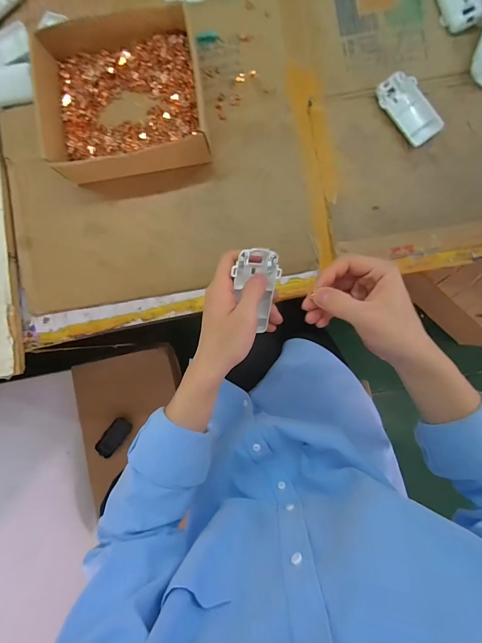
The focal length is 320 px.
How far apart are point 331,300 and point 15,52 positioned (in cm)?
57.3

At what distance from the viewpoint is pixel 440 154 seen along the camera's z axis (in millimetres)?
429

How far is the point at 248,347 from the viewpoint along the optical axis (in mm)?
333

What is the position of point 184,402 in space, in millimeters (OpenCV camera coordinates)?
(-59, 84, 340)

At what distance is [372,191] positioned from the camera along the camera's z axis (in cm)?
43.6

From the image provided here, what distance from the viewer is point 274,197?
1.483ft

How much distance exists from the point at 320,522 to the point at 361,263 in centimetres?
25.3

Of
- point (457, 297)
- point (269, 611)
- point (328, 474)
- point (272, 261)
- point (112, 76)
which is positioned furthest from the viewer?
point (457, 297)

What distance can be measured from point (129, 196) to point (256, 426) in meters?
0.376

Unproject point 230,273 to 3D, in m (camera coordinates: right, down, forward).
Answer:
(-0.011, -0.050, 0.334)

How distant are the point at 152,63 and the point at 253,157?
0.186 meters

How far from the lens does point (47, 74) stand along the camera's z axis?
425mm

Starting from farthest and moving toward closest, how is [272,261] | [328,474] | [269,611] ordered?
[328,474]
[272,261]
[269,611]

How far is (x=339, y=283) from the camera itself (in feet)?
1.068

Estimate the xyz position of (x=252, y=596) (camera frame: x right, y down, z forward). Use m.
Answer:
(0.010, 0.224, 0.265)

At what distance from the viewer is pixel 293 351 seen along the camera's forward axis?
21.31 inches

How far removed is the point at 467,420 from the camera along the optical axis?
1.072 feet

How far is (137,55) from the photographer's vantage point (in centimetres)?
44.8

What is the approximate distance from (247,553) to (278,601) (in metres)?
0.063

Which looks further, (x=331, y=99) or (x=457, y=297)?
(x=457, y=297)

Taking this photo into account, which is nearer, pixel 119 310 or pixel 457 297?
pixel 119 310

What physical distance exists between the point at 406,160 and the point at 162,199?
33.8cm

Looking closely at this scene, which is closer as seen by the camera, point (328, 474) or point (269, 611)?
point (269, 611)
